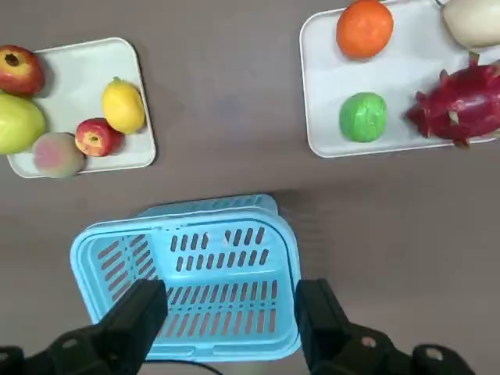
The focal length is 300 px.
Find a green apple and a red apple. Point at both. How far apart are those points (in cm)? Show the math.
Green apple: pixel (21, 119), depth ≈ 50.1 cm
Red apple: pixel (21, 73), depth ≈ 47.4 cm
Offset in the image plane ≈ 6.8 cm
Depth offset = 50.1 - 47.4 = 2.7 cm
Straight-line distance = √(offset in the image plane² + depth offset²) = √(6.8² + 2.7²) = 7.3 cm
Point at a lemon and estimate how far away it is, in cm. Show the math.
Location: (122, 101)
Edges: (114, 78), (130, 133)
Size in the image = √((130 - 114)² + (133 - 78)²) = 57 px
True size ≈ 8.9 cm
Distance = focal length · true size / size in the image = 300 · 8.9 / 57 = 46.8 cm
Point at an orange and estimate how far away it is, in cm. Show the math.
Location: (365, 25)
Edges: (337, 29), (392, 29)
Size in the image = 392 - 337 = 55 px
True size ≈ 7.1 cm
Distance = focal length · true size / size in the image = 300 · 7.1 / 55 = 38.7 cm
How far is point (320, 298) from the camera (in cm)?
11.8
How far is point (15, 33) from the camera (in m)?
0.519
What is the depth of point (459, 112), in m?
0.392
